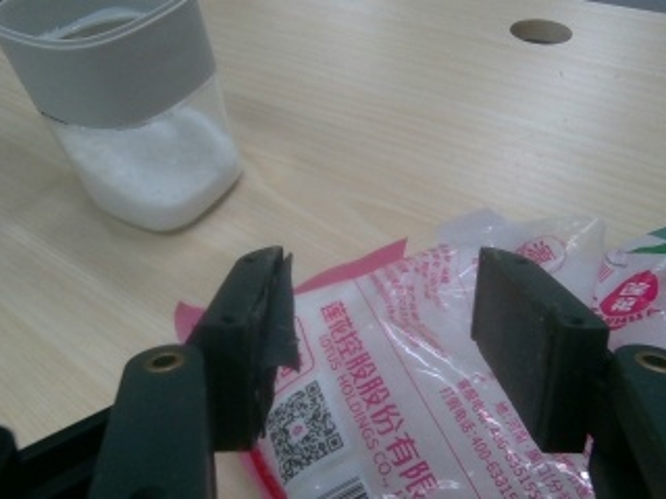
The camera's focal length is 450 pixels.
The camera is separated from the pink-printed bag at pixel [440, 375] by 12.4 cm.
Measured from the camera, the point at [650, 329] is 14.0 cm away.
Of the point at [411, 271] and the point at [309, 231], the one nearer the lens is the point at [411, 271].
